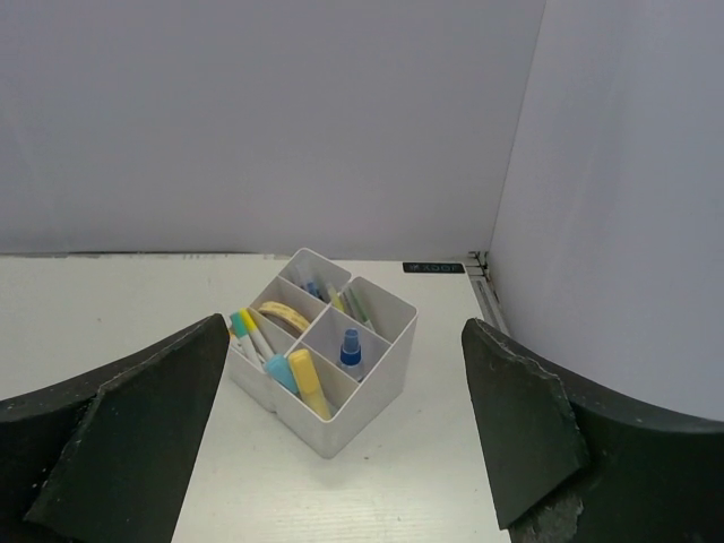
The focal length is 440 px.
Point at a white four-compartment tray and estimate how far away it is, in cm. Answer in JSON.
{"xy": [355, 402], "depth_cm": 46.7}
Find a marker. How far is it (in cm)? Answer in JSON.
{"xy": [260, 342], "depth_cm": 54.5}
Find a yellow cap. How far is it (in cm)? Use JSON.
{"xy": [247, 319], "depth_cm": 54.6}
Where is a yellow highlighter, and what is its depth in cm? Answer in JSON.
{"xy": [300, 359], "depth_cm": 46.6}
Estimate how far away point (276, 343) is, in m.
0.538
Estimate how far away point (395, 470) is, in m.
0.484
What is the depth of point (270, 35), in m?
0.637
